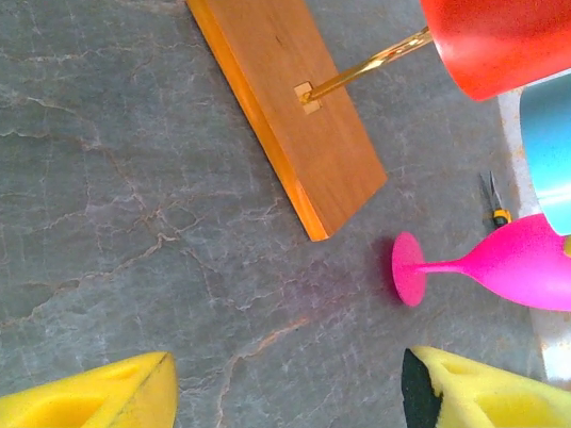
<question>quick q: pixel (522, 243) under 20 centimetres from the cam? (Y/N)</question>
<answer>N</answer>
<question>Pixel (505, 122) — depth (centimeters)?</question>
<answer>82.2 centimetres</answer>
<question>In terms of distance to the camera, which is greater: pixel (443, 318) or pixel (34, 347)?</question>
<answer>Pixel (443, 318)</answer>
